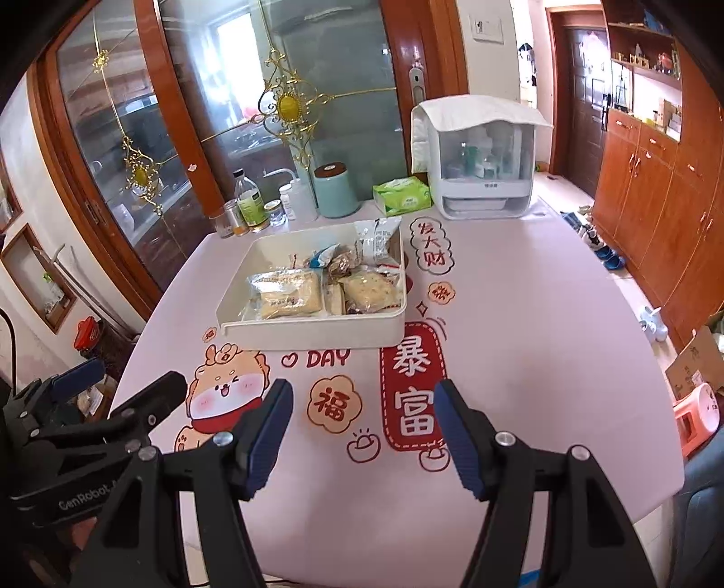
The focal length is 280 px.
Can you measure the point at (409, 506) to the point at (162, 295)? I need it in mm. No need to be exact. 1445
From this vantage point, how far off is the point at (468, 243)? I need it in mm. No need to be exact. 564
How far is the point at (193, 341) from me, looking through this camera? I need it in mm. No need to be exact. 511
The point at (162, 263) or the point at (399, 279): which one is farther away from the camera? point at (162, 263)
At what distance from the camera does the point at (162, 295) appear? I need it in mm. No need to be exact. 1156
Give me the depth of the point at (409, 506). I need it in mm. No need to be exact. 265
